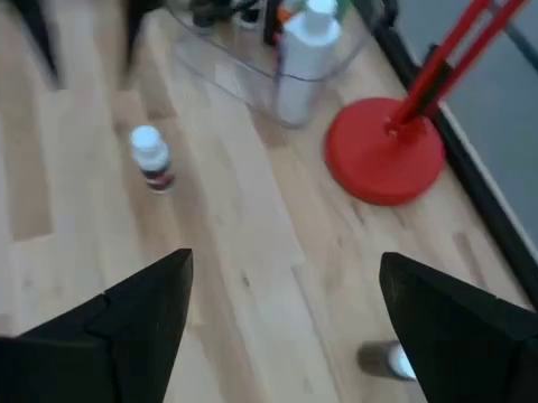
Question: From the bottle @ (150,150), which vertical direction in the image leads to the white cap @ (315,20)? Say up or down.
Answer: up

Question: From the viewpoint of the camera, is the bottle to the right or left of the white cap @ (315,20)?
Answer: left

Question: In the direction the gripper is pointing, would moving 40 centimetres take the fingertips beyond the white cap @ (315,20)? True or false?
Answer: true

